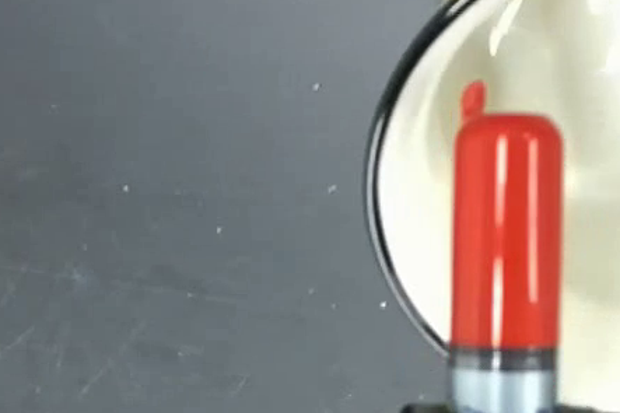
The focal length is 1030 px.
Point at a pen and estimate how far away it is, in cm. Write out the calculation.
Position in the image: (501, 409)
Endpoints: (449, 353), (556, 355)
Span in the image = √((556 - 449)² + (355 - 353)²) = 107 px
Real span ≈ 1.7 cm
Distance from the camera = focal length · real span / span in the image = 1030 · 1.7 / 107 = 16.4 cm
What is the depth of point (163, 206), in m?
0.303
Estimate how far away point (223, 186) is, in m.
0.295
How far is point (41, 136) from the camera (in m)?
0.296
